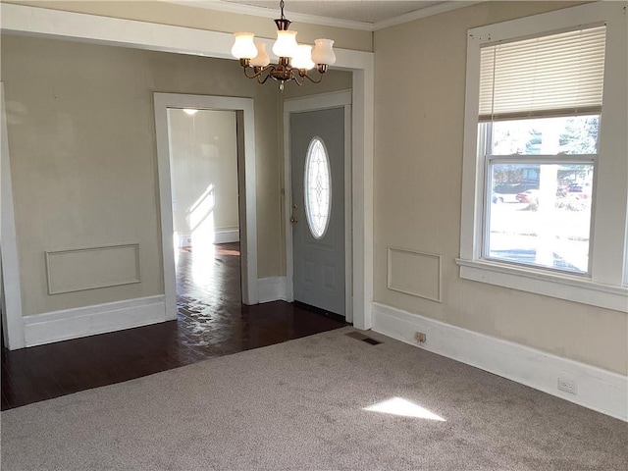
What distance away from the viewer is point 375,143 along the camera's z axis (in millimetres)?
4664

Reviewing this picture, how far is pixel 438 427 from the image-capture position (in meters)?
3.11

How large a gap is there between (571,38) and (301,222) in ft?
10.5

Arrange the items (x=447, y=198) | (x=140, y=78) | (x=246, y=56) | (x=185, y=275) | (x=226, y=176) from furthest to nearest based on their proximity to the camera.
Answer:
(x=226, y=176), (x=185, y=275), (x=140, y=78), (x=447, y=198), (x=246, y=56)

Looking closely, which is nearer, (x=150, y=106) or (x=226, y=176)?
(x=150, y=106)

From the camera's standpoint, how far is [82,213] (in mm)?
4738

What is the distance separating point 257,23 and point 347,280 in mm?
2482

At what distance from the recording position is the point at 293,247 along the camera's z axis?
588 centimetres

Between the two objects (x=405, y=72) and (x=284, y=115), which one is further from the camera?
(x=284, y=115)

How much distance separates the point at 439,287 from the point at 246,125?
2.69 m

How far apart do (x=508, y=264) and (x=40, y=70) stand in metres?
4.01

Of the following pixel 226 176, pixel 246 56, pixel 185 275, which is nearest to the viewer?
pixel 246 56

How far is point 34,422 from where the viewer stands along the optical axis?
3229 mm

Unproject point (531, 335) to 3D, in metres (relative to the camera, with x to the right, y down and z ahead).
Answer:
(1.47, 0.67, 3.61)

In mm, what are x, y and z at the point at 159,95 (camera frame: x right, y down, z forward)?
(-1451, -1313, 4996)

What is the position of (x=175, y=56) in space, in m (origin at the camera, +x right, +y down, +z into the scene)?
(-1.33, -1.71, 5.08)

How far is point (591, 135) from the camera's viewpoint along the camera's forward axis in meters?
3.17

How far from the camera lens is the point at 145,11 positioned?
3389 mm

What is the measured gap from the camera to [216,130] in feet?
31.6

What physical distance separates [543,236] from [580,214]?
31 cm

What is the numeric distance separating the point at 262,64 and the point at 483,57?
5.54ft

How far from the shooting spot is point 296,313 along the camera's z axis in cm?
552

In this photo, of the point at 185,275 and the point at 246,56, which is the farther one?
the point at 185,275
